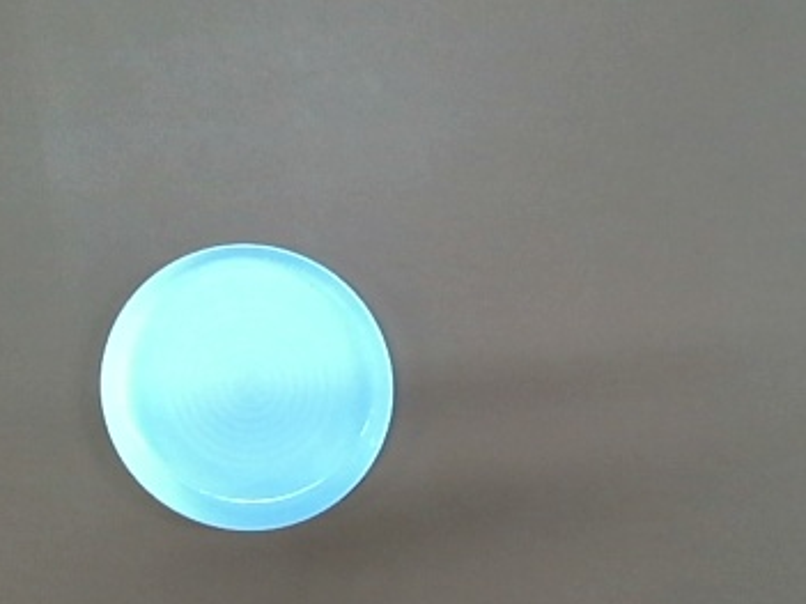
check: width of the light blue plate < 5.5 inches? no
